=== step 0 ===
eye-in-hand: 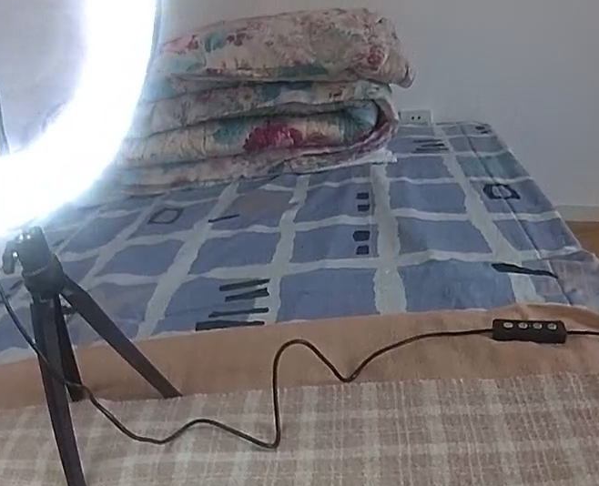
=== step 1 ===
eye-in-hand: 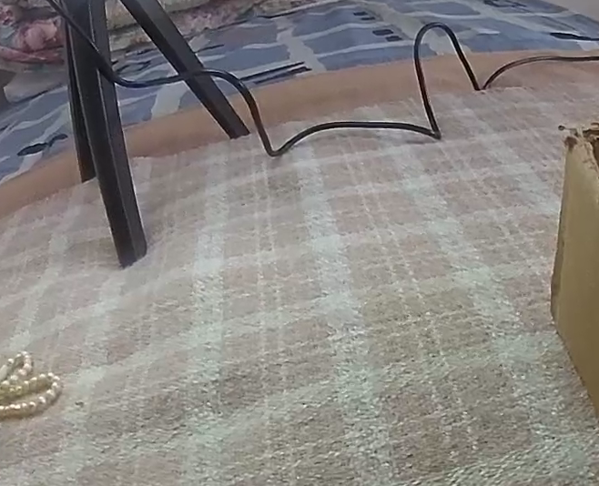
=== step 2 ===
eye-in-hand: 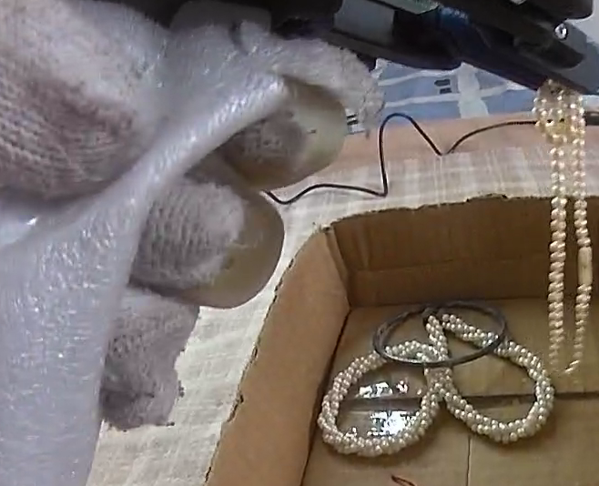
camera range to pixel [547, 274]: 0.29 meters
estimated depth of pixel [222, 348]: 0.36 meters
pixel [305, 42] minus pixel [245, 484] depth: -0.11 meters
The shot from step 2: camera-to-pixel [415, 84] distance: 0.86 meters
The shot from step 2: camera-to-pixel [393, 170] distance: 0.52 meters
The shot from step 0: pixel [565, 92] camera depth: 1.43 meters
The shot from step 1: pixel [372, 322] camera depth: 0.18 meters
